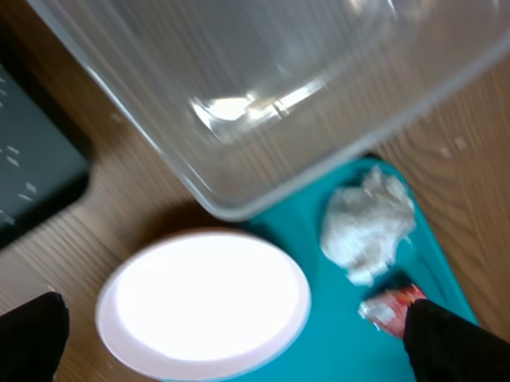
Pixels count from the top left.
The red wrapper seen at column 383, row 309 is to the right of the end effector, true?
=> Yes.
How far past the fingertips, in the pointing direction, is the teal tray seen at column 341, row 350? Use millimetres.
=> 204 millimetres.
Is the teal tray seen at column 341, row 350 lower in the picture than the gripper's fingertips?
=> Yes.
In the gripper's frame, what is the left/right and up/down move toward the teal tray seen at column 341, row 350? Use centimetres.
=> 12 centimetres right, then 27 centimetres down.
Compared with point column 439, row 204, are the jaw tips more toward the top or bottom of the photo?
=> Bottom.
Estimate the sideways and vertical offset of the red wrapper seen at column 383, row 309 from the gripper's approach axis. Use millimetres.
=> 149 millimetres right, then 200 millimetres down.
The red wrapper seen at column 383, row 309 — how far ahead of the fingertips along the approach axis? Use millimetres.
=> 199 millimetres.
